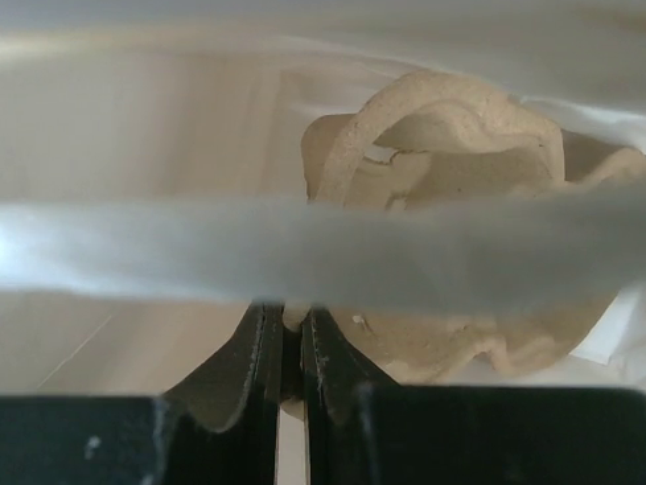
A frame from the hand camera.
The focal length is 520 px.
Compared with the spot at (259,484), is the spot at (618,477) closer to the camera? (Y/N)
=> Y.
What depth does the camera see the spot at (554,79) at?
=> 14.1 cm.
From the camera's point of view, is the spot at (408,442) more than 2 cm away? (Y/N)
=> Y.
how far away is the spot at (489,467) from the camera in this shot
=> 3.2 cm.
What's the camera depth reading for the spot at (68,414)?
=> 3.3 cm.
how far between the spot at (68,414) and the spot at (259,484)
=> 3.8 cm.
